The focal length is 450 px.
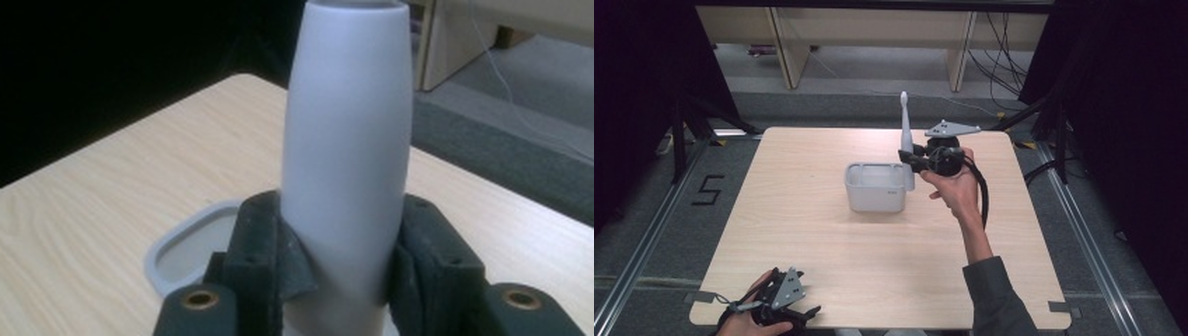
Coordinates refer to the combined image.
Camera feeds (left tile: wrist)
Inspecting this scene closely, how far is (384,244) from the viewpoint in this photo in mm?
86

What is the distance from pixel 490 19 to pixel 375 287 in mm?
1647

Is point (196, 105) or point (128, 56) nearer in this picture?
point (196, 105)

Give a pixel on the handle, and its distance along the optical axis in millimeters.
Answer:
(344, 197), 80 millimeters

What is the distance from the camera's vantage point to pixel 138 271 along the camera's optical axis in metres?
0.38

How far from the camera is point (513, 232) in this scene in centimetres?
39.4

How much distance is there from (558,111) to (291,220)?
1.89m

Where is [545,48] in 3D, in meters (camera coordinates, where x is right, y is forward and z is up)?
(1.144, 2.086, 0.549)

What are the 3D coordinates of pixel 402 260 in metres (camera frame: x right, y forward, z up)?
(0.020, 0.085, -0.018)

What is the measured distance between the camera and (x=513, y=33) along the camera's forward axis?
2072 mm

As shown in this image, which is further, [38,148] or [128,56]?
[128,56]

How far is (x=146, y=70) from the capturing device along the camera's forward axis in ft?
3.84

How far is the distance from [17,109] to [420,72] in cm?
137.8

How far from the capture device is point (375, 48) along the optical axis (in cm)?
7.3

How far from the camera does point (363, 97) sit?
0.07m

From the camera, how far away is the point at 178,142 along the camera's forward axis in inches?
20.51

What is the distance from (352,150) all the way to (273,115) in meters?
0.48

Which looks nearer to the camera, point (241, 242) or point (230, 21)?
point (241, 242)
